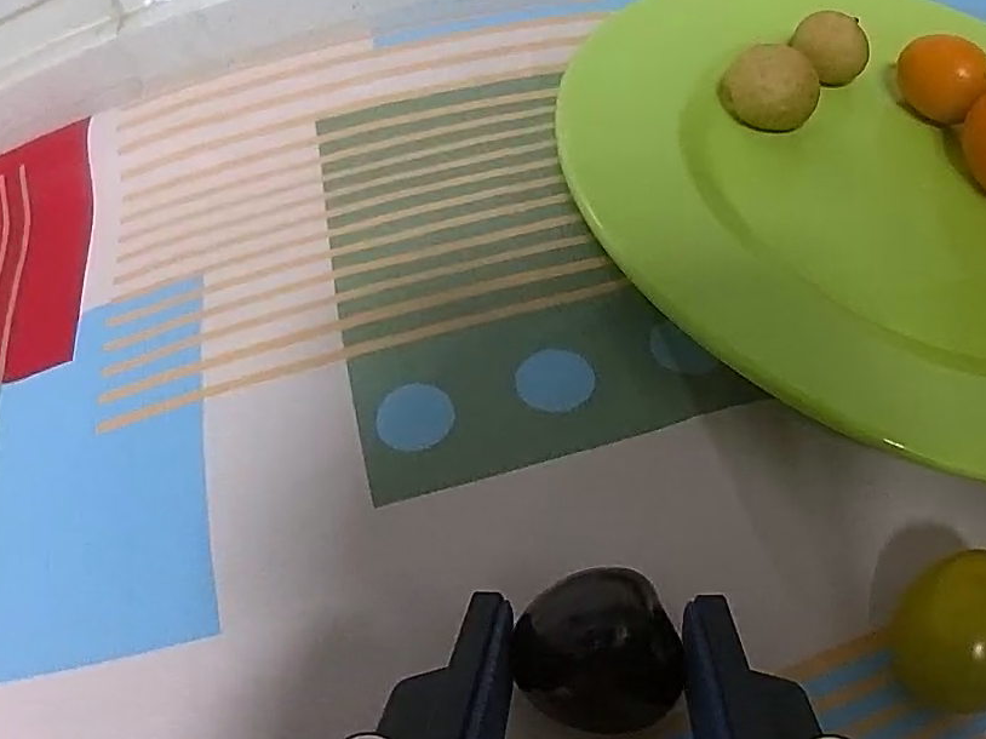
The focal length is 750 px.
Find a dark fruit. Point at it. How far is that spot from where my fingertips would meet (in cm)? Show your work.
Where the fingertips would meet: at (595, 621), depth ≈ 13.1 cm
Dark fruit: at (595, 652), depth ≈ 10.5 cm
Forward = object depth - fingertip depth = 10.5 - 13.1 = -2.6 cm
Right of the fingertips ≈ 0.0 cm
Down from the fingertips ≈ -0.2 cm
Straight-line distance = √(forward² + right² + down²) = √((-2.6)² + 0.0² + (-0.2)²) = 2.6 cm
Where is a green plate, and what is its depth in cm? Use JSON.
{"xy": [837, 258], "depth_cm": 17.8}
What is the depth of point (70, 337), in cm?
16.3
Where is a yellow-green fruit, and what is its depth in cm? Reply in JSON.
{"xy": [958, 652], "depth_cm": 10.9}
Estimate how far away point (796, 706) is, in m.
0.09
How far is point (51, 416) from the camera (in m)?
0.15
